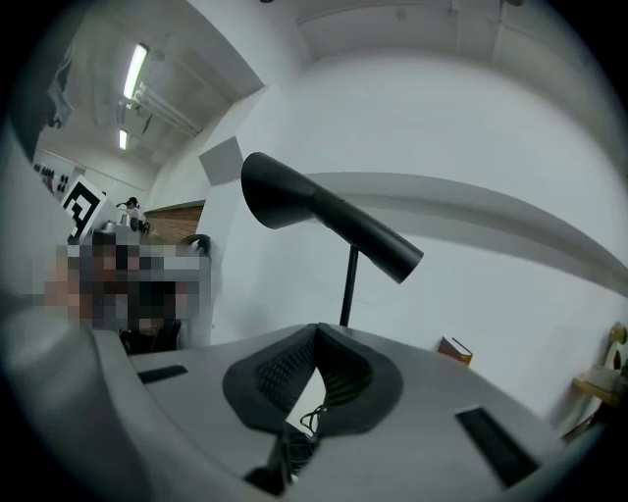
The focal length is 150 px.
1. Need depth of the spot at pixel (336, 114) from the camera. [metres]
0.524 metres
2. Need depth of the spot at pixel (305, 166) from the camera. [metres]
0.537 metres
3. Need depth of the spot at pixel (435, 207) from the camera. [metres]
0.474 metres
4. Need depth of the spot at pixel (389, 217) from the camera. [metres]
0.538 metres
5. Need depth of the spot at pixel (242, 120) from the camera. [metres]
0.543 metres
6. Need depth of the spot at pixel (244, 324) from the camera. [metres]
0.704 metres
7. Would you say the spot at pixel (325, 133) lies more than 1 metre from where the camera is?
no
